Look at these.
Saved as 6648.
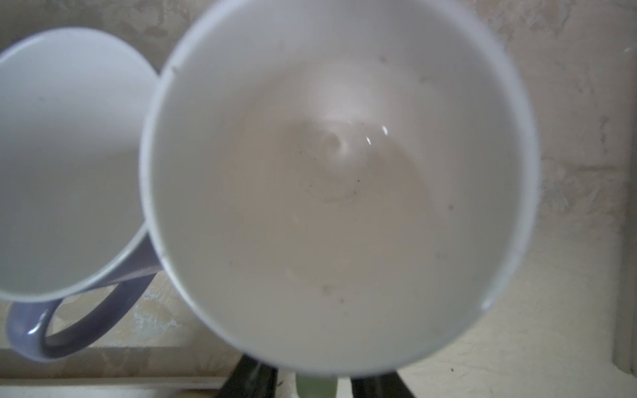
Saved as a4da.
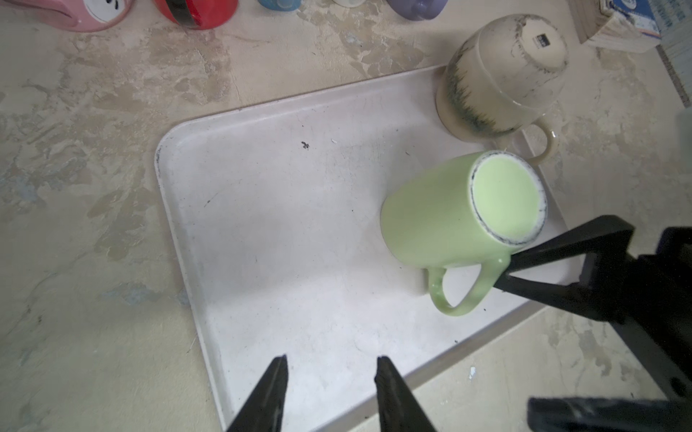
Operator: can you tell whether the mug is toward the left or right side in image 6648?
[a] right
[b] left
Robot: b
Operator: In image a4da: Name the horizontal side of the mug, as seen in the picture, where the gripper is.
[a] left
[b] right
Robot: a
